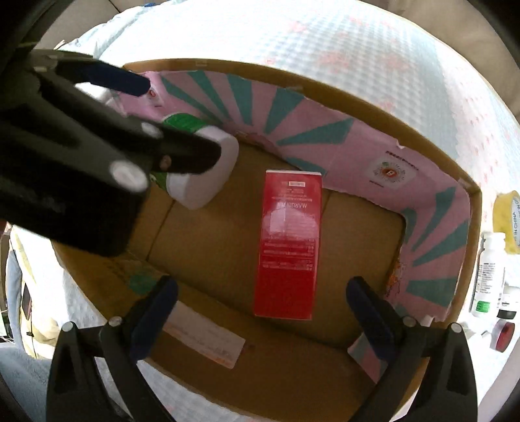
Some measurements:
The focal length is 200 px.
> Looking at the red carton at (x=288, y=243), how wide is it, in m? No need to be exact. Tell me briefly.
The width of the red carton at (x=288, y=243) is 0.04 metres.
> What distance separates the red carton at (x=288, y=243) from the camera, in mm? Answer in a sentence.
The red carton at (x=288, y=243) has a depth from the camera of 134 millimetres.
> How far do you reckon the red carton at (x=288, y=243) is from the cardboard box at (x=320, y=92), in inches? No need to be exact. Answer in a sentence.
The 3D distance between the red carton at (x=288, y=243) and the cardboard box at (x=320, y=92) comes to 4 inches.
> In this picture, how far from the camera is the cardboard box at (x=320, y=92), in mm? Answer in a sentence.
The cardboard box at (x=320, y=92) is at a depth of 92 millimetres.
